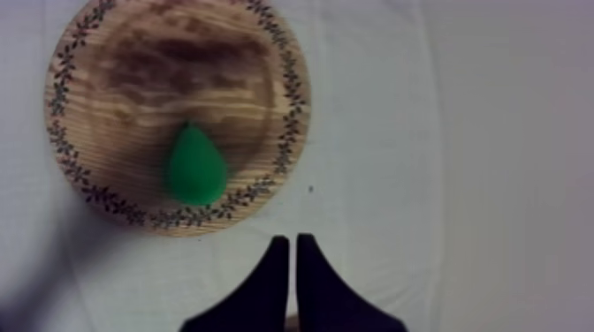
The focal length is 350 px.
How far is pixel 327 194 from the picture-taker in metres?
0.436

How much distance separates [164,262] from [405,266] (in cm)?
35.4

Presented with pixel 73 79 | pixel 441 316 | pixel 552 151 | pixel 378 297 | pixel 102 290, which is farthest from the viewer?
pixel 441 316

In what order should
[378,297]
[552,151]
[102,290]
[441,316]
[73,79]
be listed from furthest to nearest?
[441,316]
[378,297]
[552,151]
[102,290]
[73,79]

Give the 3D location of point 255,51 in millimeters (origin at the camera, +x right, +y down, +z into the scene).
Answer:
(-59, -133, 376)

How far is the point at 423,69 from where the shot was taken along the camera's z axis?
19.37 inches

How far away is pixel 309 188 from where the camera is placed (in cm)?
42.4

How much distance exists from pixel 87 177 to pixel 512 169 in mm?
535

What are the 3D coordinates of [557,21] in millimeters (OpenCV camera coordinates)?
(328, -191, 331)

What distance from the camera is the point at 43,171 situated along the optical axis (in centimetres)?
28.2

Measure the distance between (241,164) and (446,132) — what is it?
33.2 cm

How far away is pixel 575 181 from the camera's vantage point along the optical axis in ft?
1.141

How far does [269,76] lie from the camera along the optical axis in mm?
386

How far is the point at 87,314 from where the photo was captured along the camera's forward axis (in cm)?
31.1

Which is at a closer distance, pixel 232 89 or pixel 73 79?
pixel 73 79

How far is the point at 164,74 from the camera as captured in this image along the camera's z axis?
33.6 cm

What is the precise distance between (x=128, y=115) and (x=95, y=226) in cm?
12.4

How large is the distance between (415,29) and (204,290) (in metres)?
0.470

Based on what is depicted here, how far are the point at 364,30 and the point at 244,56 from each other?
177mm

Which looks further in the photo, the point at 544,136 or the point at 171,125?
the point at 544,136

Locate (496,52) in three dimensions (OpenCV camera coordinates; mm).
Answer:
(273, -166, 421)

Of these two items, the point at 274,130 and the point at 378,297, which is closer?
the point at 274,130

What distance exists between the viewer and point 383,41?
1.496ft
